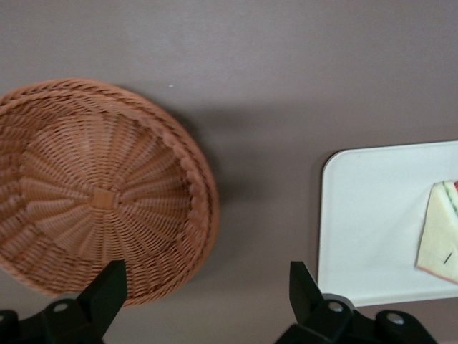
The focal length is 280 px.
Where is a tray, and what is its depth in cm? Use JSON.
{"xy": [371, 221], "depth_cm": 40.6}
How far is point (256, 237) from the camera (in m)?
0.409
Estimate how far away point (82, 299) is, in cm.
11.3
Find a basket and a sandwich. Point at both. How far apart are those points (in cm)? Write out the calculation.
Basket: at (100, 194), depth ≈ 35.8 cm
Sandwich: at (439, 236), depth ≈ 38.8 cm
Offset in the image plane ≈ 46.6 cm
Depth offset = 38.8 - 35.8 = 3.0 cm
Straight-line distance = sqrt(offset in the image plane^2 + depth offset^2) = sqrt(46.6^2 + 3.0^2) = 46.7 cm
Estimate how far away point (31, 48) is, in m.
0.310
